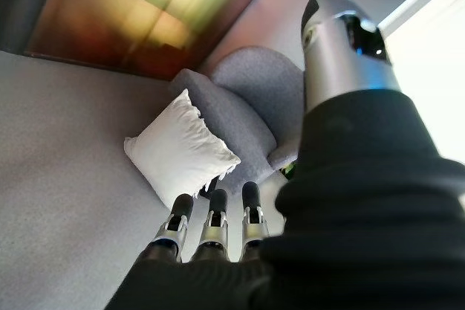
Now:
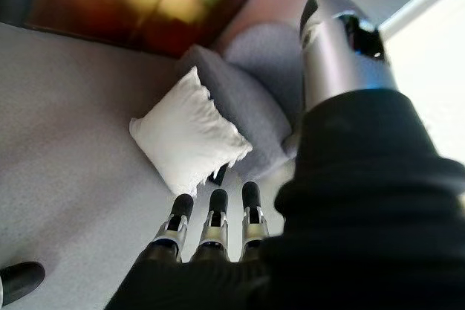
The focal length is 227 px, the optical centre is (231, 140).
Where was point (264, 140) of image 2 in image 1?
[251, 154]
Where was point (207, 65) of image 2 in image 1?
[197, 87]
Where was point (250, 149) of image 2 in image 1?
[239, 162]
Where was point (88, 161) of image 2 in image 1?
[86, 179]
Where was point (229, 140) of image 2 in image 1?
[219, 154]
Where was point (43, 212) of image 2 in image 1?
[46, 228]
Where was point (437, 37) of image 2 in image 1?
[402, 57]
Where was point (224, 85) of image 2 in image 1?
[213, 105]
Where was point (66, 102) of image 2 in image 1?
[65, 124]
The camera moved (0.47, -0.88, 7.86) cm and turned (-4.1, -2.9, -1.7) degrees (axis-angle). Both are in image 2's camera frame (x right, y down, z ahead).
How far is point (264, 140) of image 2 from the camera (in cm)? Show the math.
Match in image 1: (251, 154)
Lens distortion: small
Without the rotation = (251, 154) rotated by (4.1, 2.9, 1.7) degrees = (262, 139)
Parallax in x = 262 - 264 = -2 px, too small to triangulate
Estimated depth ≈ 90.6 cm
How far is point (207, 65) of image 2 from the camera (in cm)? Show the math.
Match in image 1: (197, 87)
Lens distortion: small
Without the rotation = (197, 87) rotated by (4.1, 2.9, 1.7) degrees = (210, 69)
Parallax in y = 69 - 65 = 4 px, too small to triangulate
Estimated depth ≈ 94.5 cm
